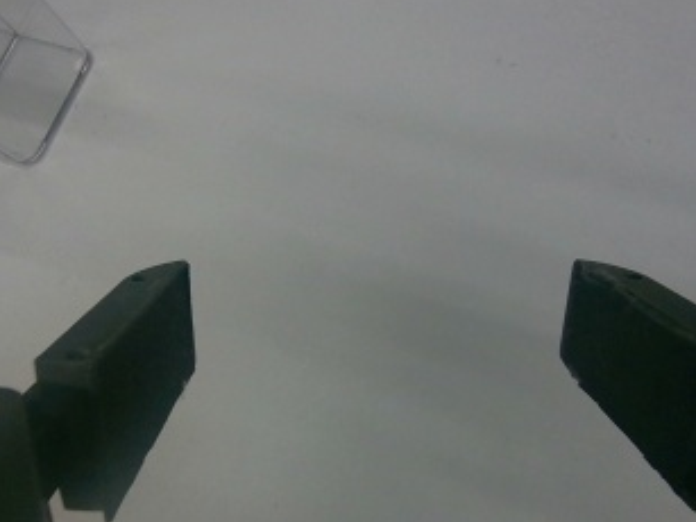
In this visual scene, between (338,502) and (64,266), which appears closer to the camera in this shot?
(338,502)

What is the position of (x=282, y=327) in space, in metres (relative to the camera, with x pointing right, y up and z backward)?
(-0.024, -0.024, -0.180)

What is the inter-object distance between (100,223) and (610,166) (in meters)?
0.199

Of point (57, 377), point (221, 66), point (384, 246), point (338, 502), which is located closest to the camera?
point (57, 377)

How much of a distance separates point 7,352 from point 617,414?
204 mm

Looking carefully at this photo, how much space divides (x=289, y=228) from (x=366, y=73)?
7.3cm

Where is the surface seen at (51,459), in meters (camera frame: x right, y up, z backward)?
(-0.040, -0.026, -0.064)

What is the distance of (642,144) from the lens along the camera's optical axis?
18.6 cm

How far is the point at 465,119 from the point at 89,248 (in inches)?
6.24

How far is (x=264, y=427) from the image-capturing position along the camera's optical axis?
0.171m

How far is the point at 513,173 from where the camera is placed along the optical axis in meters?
0.187

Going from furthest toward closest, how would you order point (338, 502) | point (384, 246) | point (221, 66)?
point (221, 66) > point (384, 246) > point (338, 502)

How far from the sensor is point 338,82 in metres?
0.204

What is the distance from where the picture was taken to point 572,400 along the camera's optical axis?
0.544ft

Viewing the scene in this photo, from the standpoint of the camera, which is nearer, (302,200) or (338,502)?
(338,502)

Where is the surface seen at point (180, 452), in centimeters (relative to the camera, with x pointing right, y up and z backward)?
(-5.9, -6.7, -17.1)

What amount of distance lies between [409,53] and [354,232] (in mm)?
81

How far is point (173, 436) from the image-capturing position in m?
0.173

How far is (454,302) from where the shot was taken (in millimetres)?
177

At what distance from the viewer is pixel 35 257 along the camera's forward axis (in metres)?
0.195

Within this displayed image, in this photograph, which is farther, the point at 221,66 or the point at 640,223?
the point at 221,66

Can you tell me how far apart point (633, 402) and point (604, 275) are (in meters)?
0.022

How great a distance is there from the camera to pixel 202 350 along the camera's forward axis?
0.180 meters
